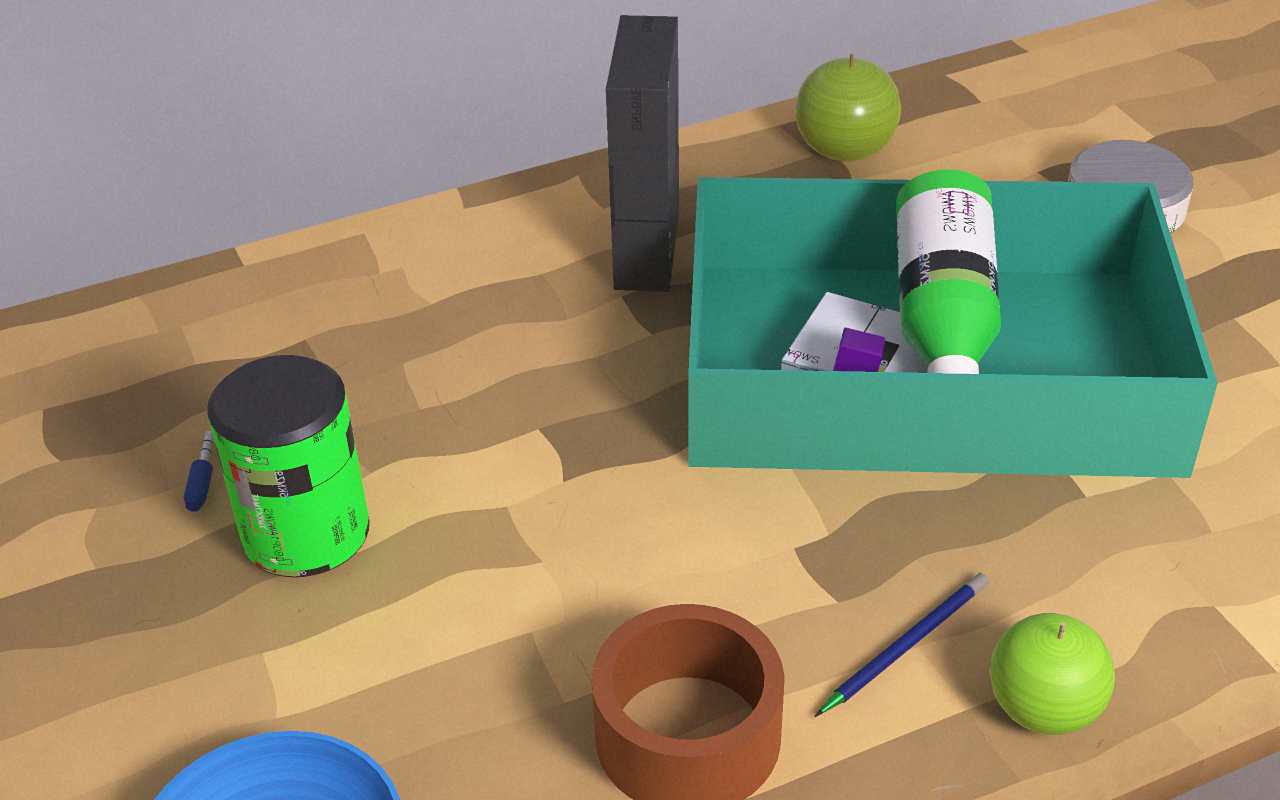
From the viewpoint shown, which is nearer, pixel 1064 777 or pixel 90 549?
pixel 1064 777

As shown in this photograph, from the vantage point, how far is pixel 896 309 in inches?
43.29

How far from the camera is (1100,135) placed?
125.7 centimetres

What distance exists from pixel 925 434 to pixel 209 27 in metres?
2.04

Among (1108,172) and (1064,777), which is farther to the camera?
(1108,172)

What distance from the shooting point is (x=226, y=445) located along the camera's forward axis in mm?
872

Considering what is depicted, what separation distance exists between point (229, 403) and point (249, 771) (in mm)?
196

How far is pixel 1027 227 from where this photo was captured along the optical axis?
1.10 m

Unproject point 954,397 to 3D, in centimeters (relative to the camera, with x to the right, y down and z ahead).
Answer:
(18.2, -0.1, 94.7)

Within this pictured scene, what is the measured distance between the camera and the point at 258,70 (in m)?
2.59

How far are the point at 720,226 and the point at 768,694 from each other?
1.329 feet

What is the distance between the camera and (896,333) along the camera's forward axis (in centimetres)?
103.8

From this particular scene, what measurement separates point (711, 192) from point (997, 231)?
0.20 metres

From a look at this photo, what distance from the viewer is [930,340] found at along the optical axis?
3.204 feet

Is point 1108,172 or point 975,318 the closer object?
point 975,318

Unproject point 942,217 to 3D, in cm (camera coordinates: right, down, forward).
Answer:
(18.5, -11.2, 100.4)

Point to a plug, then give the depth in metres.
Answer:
(199, 476), 0.980 metres

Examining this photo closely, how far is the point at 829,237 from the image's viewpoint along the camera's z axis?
1116 millimetres
